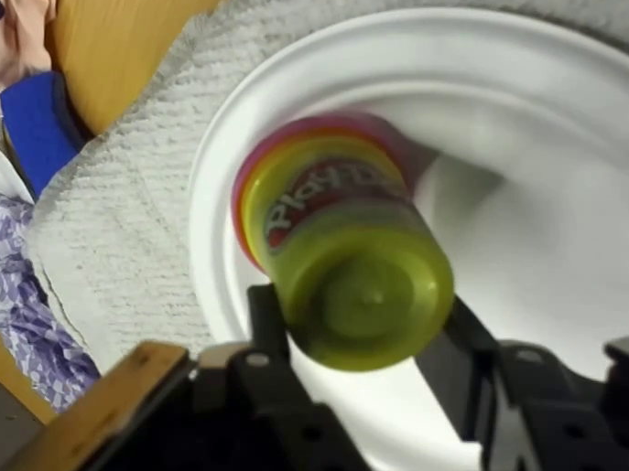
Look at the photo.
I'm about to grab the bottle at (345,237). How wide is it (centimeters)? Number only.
3.5

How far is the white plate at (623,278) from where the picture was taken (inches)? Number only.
6.6

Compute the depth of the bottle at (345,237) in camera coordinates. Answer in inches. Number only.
5.4

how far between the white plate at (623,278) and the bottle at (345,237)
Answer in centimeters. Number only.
8.1

